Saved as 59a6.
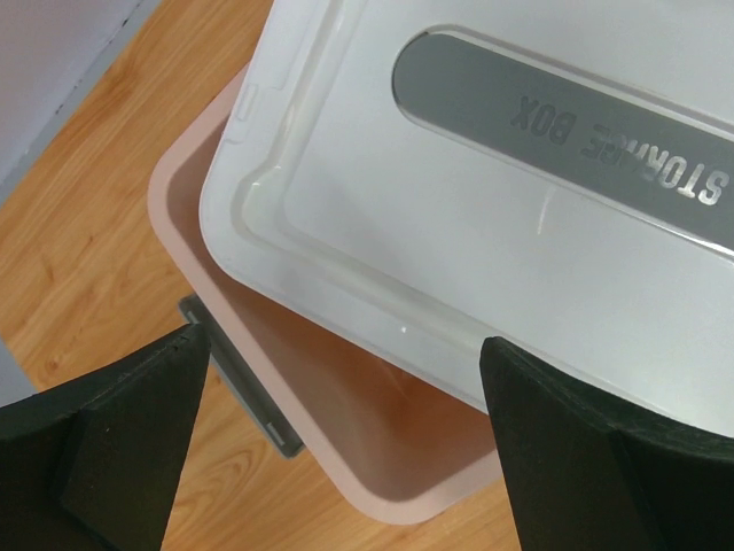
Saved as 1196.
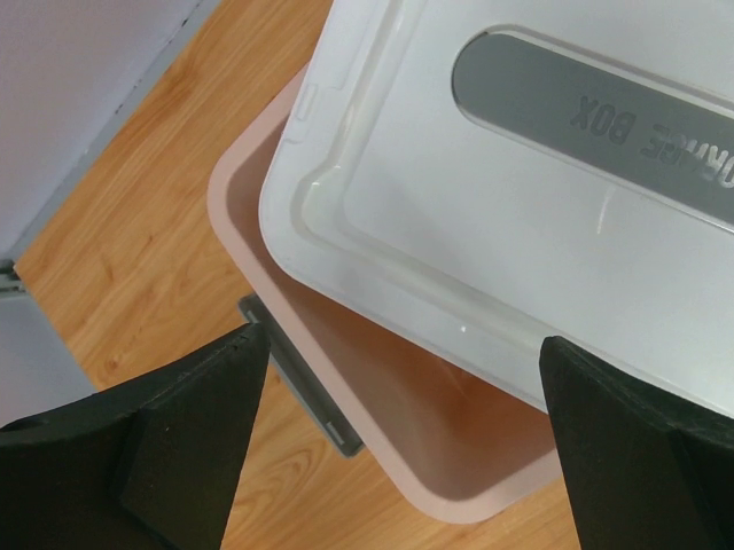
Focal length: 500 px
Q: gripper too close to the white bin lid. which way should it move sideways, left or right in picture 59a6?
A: Left.
